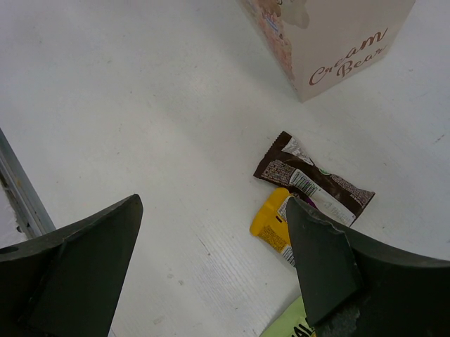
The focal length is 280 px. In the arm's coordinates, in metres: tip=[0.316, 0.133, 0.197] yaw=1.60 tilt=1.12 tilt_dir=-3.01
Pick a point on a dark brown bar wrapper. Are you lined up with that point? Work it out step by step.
Dark brown bar wrapper: pixel (286, 166)
Spot straight below the gripper: (250, 220)
Gap right in the picture ≈ 0.043 m
Gap up in the picture ≈ 0.056 m
Picture right, in the arm's axes = (cos(yaw), sin(yaw)) = (cos(1.60), sin(1.60)) = (-0.029, 1.000)
Picture up, in the arm's axes = (-sin(yaw), cos(yaw)) = (-1.000, -0.029)
Move = gap right × picture right + gap up × picture up = 0.043 × (-0.029, 1.000) + 0.056 × (-1.000, -0.029) = (-0.057, 0.041) m
Goal = tip + move = (0.316, 0.133) + (-0.057, 0.041) = (0.259, 0.174) m
Length of the move = √((-0.057)² + 0.041²) = 0.070 m
Lined up (within 0.02 m)? 0.070 ≥ 0.02, so no
